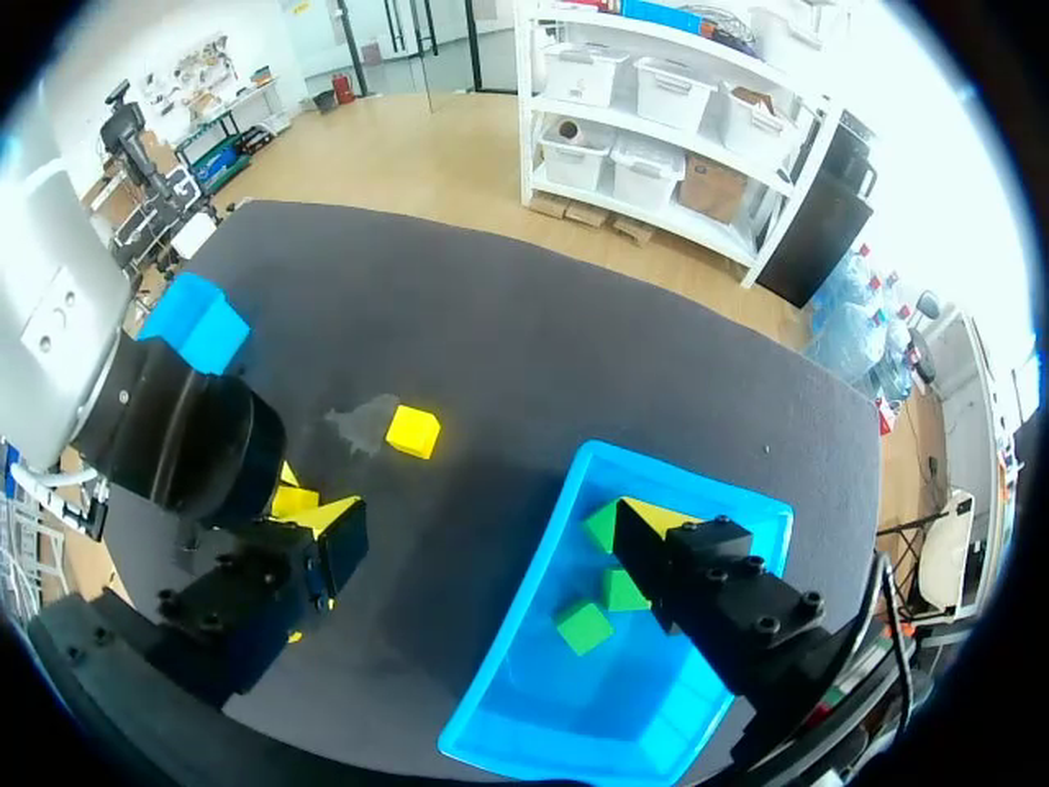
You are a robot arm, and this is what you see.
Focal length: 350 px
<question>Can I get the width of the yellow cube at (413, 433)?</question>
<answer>Around 3.7 cm</answer>
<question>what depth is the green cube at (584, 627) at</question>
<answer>Around 17.9 cm</answer>
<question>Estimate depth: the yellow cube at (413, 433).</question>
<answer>Around 25.1 cm</answer>
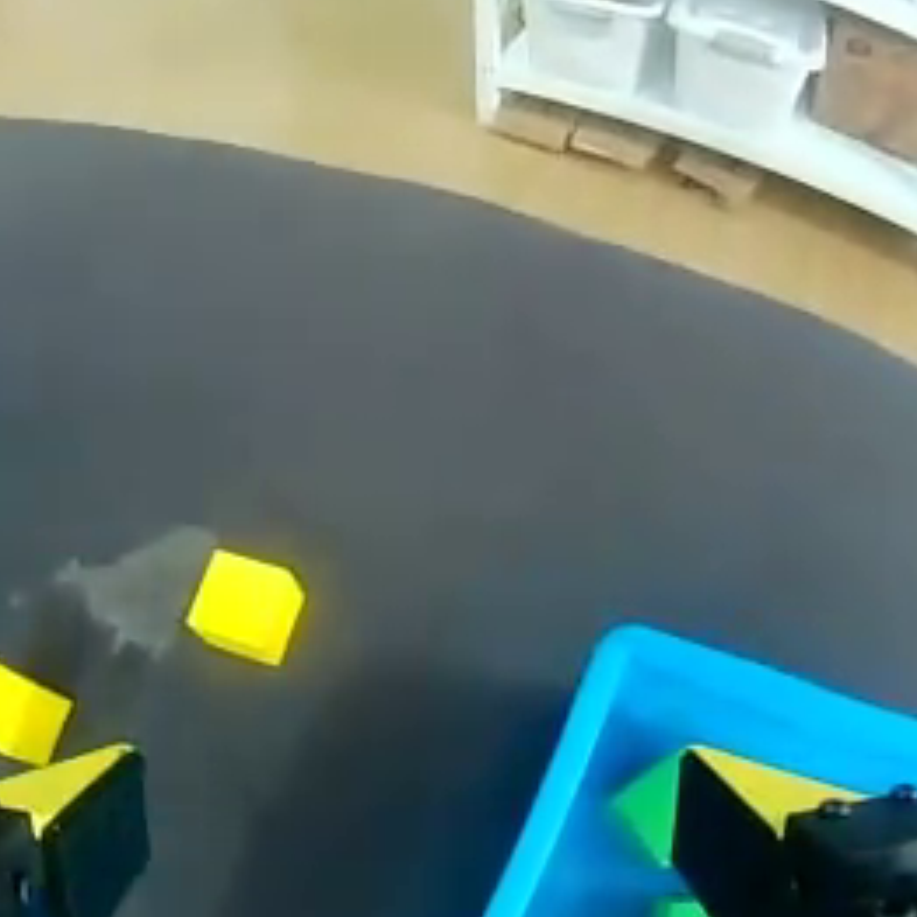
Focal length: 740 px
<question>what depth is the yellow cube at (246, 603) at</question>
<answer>Around 25.2 cm</answer>
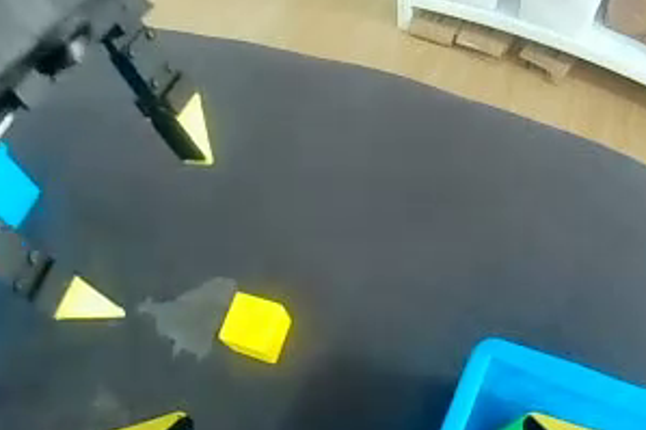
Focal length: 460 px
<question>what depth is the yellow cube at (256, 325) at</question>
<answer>Around 25.2 cm</answer>
